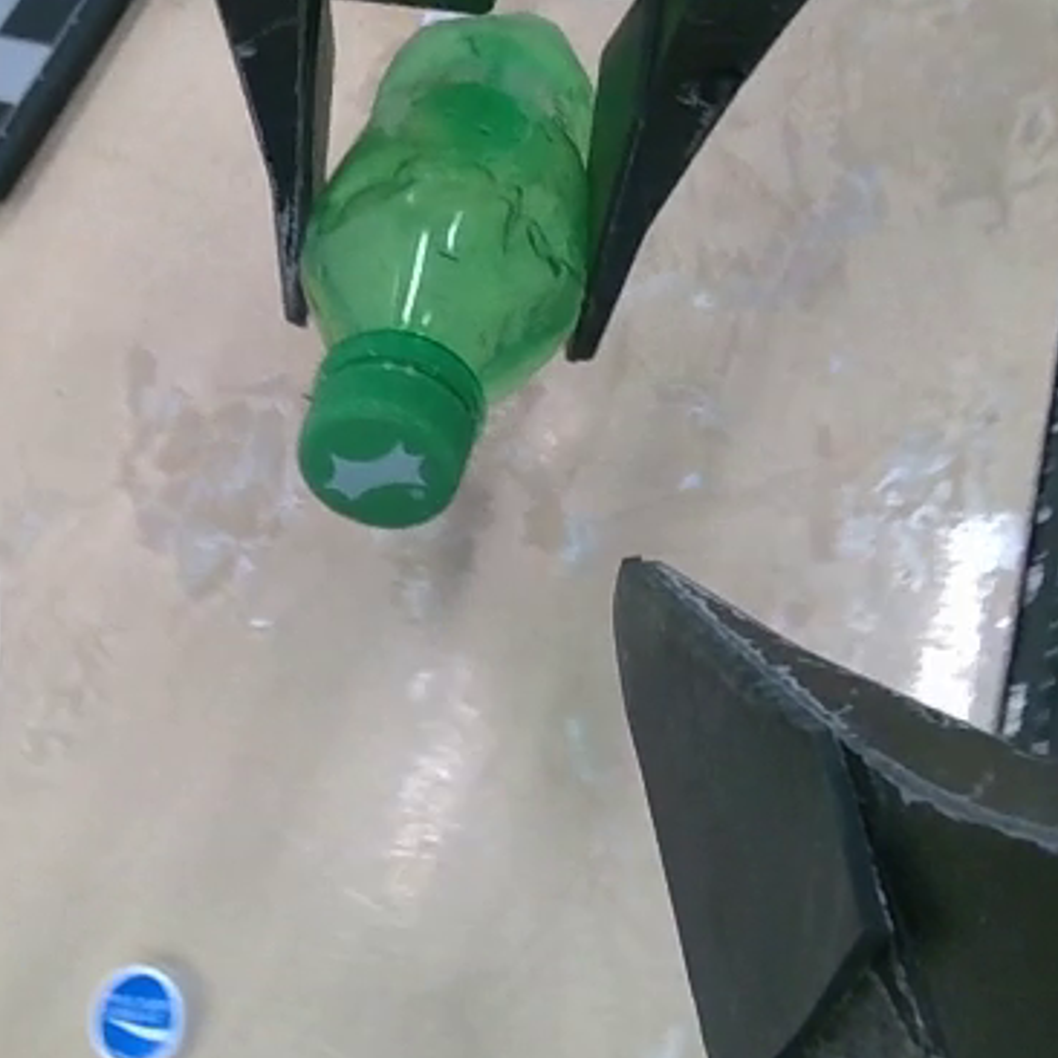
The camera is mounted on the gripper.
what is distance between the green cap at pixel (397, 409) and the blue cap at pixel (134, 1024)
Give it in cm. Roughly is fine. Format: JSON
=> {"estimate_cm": 25}
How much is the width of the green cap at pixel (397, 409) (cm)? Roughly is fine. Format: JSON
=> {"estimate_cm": 3}
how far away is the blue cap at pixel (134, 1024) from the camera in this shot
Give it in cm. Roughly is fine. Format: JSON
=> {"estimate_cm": 34}
